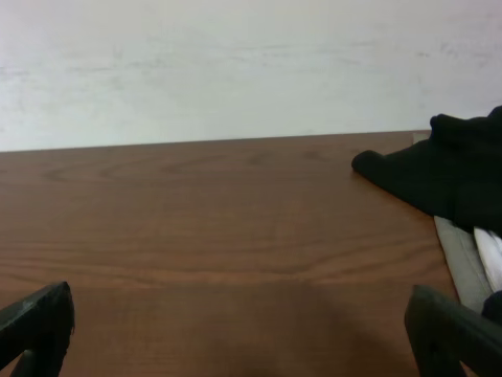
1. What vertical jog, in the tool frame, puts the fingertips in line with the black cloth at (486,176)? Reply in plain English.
For the arm to point straight at the black cloth at (486,176), its up/down shift in the gripper's own frame is 7.9 centimeters down.
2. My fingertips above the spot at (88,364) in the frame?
Yes.
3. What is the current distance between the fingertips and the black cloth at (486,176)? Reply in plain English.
The black cloth sits 41.4 centimeters from the gripper's fingertips.
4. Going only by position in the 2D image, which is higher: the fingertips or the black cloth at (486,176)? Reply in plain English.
In the 2D image, the black cloth at (486,176) appears higher than the fingertips.
